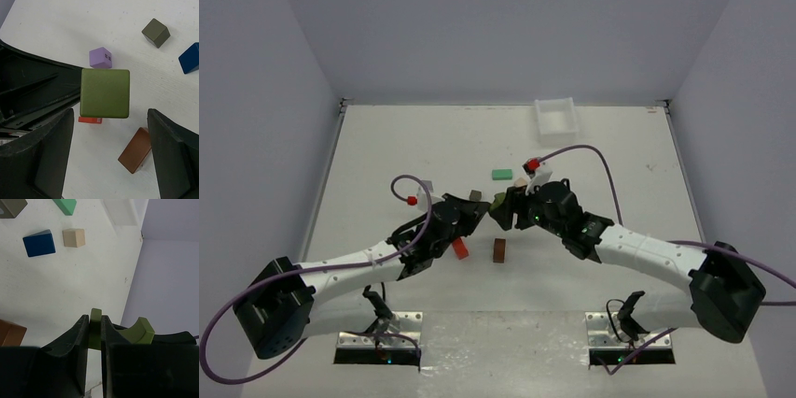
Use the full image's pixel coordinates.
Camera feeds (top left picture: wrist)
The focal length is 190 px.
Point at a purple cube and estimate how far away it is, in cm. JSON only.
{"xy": [101, 57], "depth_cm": 32.4}
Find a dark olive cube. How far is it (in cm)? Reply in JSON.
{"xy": [156, 32], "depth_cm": 28.8}
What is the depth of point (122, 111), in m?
0.11
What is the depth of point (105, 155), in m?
0.31
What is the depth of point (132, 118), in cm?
30.5
